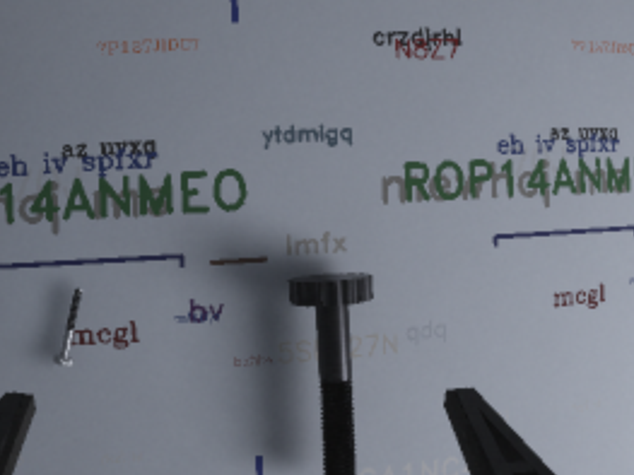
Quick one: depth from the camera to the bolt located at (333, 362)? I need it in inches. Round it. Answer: approximately 10 in
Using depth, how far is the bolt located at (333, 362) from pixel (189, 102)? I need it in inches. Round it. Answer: approximately 4 in
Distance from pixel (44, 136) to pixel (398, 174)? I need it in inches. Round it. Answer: approximately 5 in
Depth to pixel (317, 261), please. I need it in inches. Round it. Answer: approximately 11 in
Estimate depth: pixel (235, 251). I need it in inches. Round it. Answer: approximately 11 in
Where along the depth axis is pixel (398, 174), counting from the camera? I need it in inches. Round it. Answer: approximately 11 in
